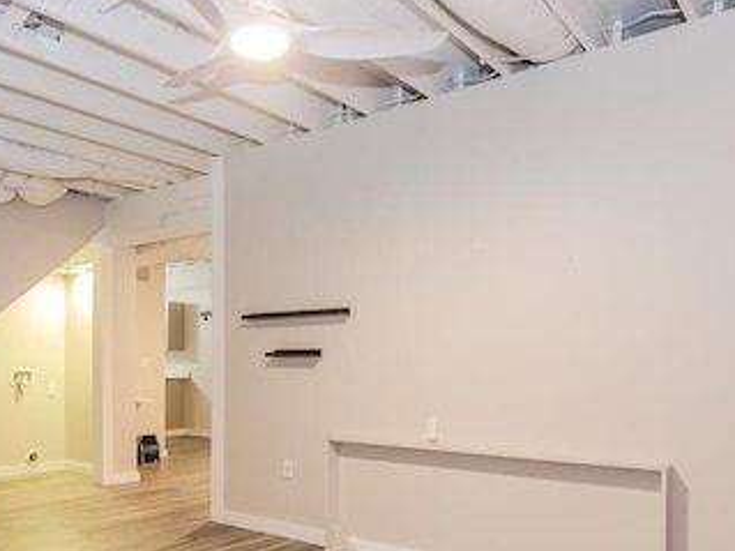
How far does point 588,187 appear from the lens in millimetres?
3602

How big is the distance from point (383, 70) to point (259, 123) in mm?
1038

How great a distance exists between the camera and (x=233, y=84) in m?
3.48

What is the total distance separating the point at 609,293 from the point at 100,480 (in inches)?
183

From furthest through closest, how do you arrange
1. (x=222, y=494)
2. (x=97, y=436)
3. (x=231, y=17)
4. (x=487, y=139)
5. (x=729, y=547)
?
(x=97, y=436) → (x=222, y=494) → (x=487, y=139) → (x=729, y=547) → (x=231, y=17)

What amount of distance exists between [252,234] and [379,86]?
4.55ft

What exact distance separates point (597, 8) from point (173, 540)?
374 centimetres

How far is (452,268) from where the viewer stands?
3.96 metres

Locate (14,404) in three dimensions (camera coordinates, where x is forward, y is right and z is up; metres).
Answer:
(6.46, -3.52, -1.28)

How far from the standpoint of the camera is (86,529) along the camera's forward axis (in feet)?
14.6

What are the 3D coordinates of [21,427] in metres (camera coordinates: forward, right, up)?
(6.50, -3.48, -1.52)

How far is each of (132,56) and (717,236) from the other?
2.75 m

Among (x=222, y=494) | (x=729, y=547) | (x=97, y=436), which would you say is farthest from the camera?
(x=97, y=436)

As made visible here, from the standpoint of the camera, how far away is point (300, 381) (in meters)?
4.53

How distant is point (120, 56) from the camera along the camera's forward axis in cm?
358

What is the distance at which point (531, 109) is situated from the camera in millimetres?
3819

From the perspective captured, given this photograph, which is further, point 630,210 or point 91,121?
point 91,121

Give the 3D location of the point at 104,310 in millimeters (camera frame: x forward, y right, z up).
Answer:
(6089, -2391, -309)

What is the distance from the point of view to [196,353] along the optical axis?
1036cm

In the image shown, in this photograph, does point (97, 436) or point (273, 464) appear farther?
point (97, 436)

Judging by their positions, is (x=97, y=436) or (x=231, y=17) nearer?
(x=231, y=17)

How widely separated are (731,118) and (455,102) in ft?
4.35

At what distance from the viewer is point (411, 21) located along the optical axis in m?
3.41
